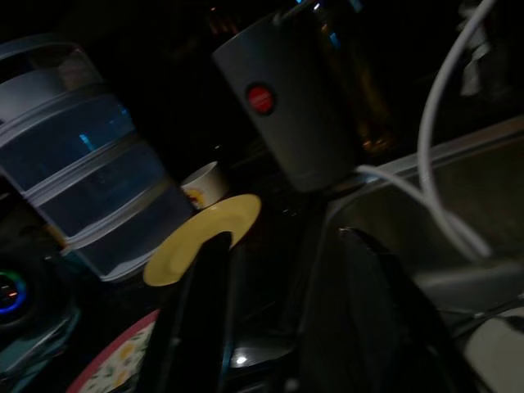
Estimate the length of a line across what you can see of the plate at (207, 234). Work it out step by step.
True size ≈ 21.7 cm
Opposite edges: (143, 274), (260, 202)
Size in the image = √((260 − 143)² + (274 − 202)²) = 137 px
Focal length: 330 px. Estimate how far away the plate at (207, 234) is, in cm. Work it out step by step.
Distance = focal length × true size ÷ size in the image = 330 × 21.7 ÷ 137 = 52.3 cm
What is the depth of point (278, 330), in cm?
28.9
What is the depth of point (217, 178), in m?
0.620
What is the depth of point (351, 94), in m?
0.455
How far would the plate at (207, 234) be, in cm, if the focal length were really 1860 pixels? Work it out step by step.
Distance = focal length × true size ÷ size in the image = 1860 × 21.7 ÷ 137 = 294.6 cm
